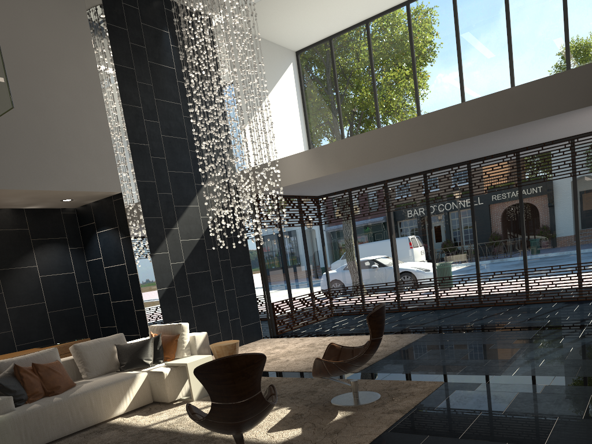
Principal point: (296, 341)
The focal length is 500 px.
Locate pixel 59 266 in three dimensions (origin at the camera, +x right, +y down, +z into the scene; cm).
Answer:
(-376, -119, 794)

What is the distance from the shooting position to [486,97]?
22.8 feet

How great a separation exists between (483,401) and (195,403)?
10.1 feet

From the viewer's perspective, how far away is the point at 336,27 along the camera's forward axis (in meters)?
10.1

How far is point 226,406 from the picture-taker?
3.18 m

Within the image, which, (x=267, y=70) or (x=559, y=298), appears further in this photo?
(x=267, y=70)

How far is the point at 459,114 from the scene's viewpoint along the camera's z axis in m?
7.20

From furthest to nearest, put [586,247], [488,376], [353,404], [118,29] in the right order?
[586,247], [118,29], [488,376], [353,404]

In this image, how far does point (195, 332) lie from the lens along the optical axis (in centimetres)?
849

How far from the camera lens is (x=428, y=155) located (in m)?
8.14

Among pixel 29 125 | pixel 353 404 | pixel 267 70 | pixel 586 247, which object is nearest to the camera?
pixel 353 404

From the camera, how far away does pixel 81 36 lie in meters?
6.94

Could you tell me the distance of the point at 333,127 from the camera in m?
10.9

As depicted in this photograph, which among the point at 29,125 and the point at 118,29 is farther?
the point at 118,29

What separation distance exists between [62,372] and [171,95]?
5215 mm

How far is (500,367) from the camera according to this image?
209 inches

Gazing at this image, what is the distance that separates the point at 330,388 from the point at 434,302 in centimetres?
565

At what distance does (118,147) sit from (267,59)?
15.0 feet

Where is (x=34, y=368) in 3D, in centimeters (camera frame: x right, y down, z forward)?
(-271, 28, 516)

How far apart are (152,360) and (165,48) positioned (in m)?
5.40

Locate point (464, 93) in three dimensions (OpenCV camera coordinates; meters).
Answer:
(3.12, -4.59, 9.23)

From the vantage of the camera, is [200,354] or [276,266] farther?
[276,266]

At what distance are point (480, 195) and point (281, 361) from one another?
5256 mm
